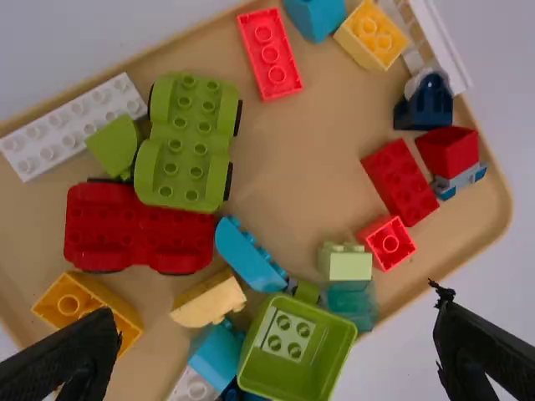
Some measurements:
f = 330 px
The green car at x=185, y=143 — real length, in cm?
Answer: 9.3 cm.
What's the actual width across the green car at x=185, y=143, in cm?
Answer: 5.0 cm.
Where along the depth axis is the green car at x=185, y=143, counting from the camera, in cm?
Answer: 21.3 cm.
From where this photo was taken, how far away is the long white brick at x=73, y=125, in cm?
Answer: 22.1 cm.
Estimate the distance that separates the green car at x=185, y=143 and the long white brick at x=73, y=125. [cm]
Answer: 8.0 cm.
